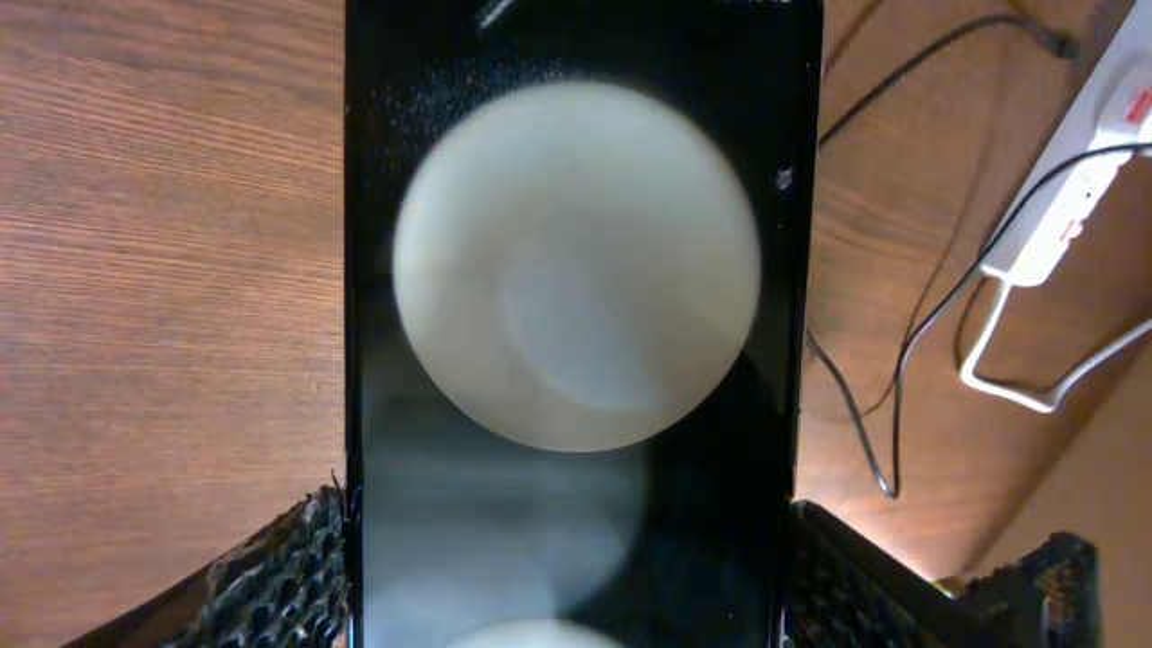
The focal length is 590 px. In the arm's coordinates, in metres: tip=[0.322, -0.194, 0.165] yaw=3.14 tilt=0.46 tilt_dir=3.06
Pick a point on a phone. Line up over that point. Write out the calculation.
Phone: pixel (589, 537)
Where the gripper would land: (566, 524)
Error right in the image: about 0.003 m
Error up in the image: about -0.003 m
Image right, in the arm's axes = (cos(yaw), sin(yaw)) = (cos(3.14), sin(3.14)) = (-1.000, 0.002)
Image up, in the arm's axes = (-sin(yaw), cos(yaw)) = (-0.002, -1.000)
Move = error right * image right + error up * image up = 0.003 * (-1.000, 0.002) + (-0.003) * (-0.002, -1.000) = (-0.003, 0.003) m
New position = tip + move = (0.322, -0.194) + (-0.003, 0.003) = (0.319, -0.191) m
Distance to move = sqrt((-0.003)^2 + 0.003^2) = 0.004 m
Lined up before moving (within 0.02 m)? 0.004 < 0.02, so yes
